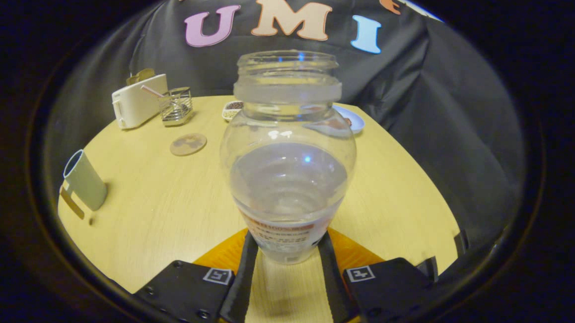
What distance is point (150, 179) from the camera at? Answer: I'd say 21.1 cm.
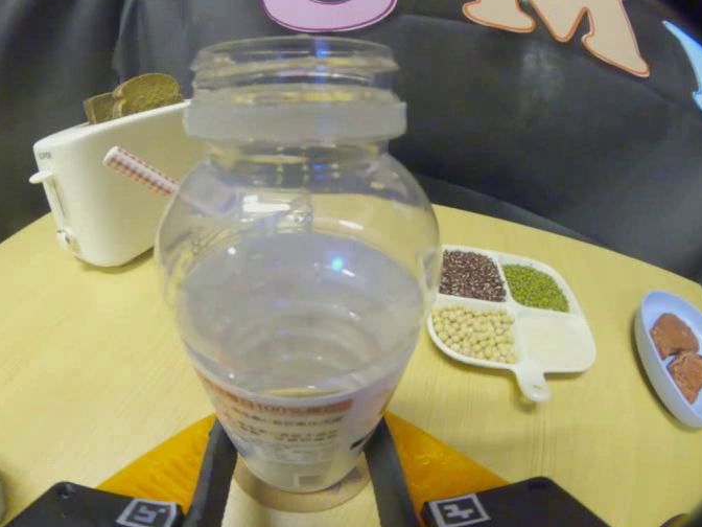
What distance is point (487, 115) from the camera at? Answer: I'd say 47.7 cm.
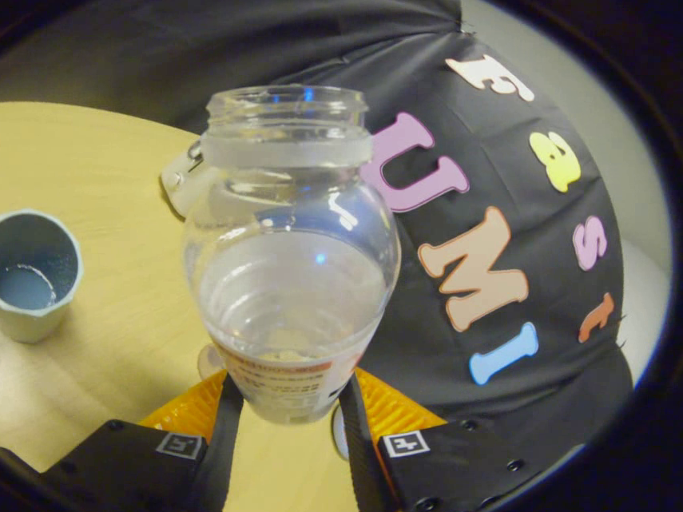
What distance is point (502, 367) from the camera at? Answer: I'd say 67.9 cm.
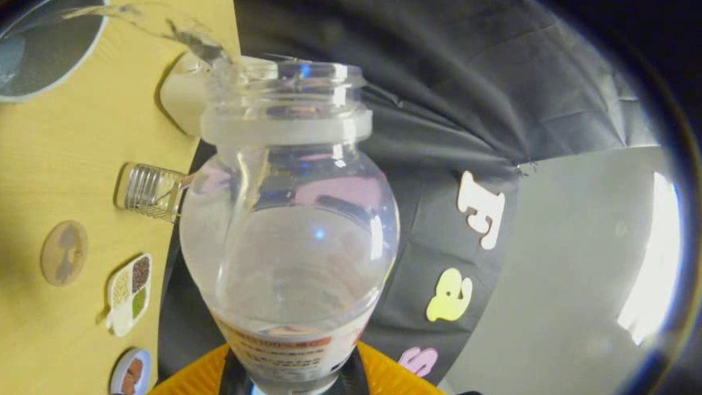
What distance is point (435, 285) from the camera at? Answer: I'd say 91.8 cm.
